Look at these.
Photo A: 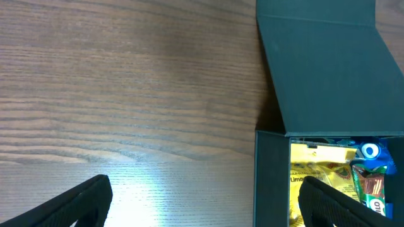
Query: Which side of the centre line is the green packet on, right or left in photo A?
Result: right
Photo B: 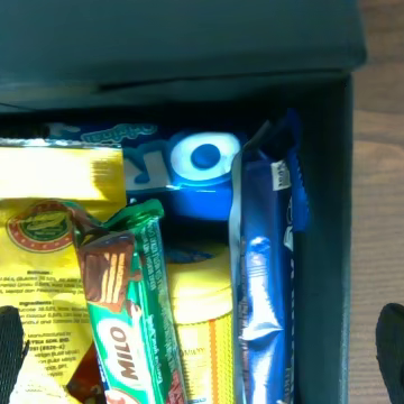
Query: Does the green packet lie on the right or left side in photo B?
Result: left
